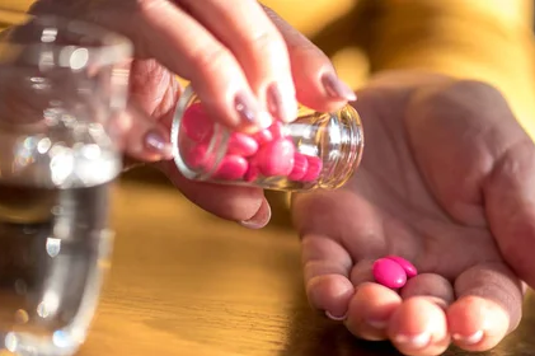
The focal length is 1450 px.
The depth of point (85,88) is 32 cm.
Along the camera's viewing axis, the clear glass bottle at (267,150) is 40 cm out.
Depth comparison of point (22,239) and point (458,263): the farther is point (458,263).
The distance from the camera to point (467,346) is 38 cm.
The vector from point (22,239) to the clear glass bottle at (267,150) has a length of 9 cm.
